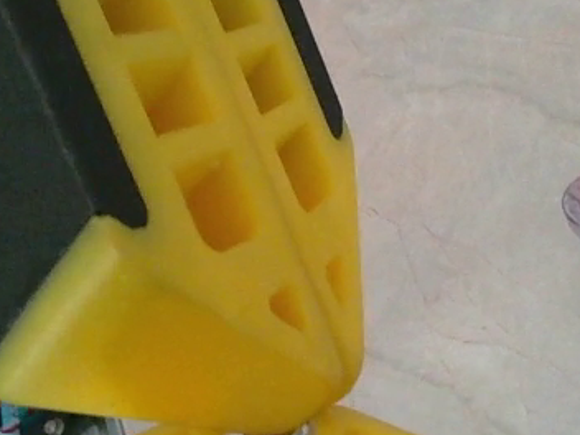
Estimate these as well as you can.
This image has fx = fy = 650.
Prompt: Please tell me the depth of pixel (457, 112) as seen from the camera.
Response: 45.1 cm

Prompt: For pixel (341, 223) and pixel (25, 343), which is farther from the camera?
Response: Pixel (341, 223)

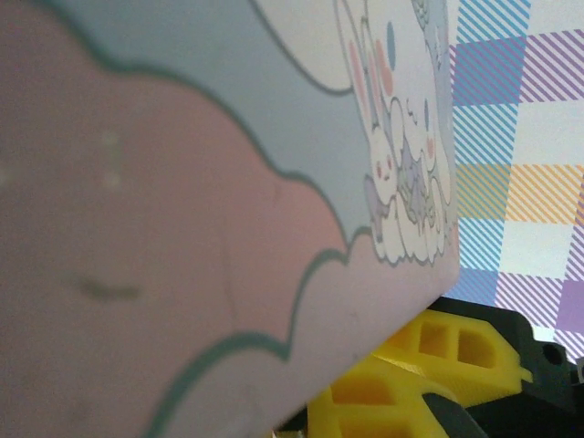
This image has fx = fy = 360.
Prompt: Please tell me the depth of the plaid wall at (516, 182) as seen from the camera.
Response: 53.8 cm

Prompt: For pixel (558, 27) and pixel (555, 258), which is farther from the camera?
Response: Pixel (555, 258)

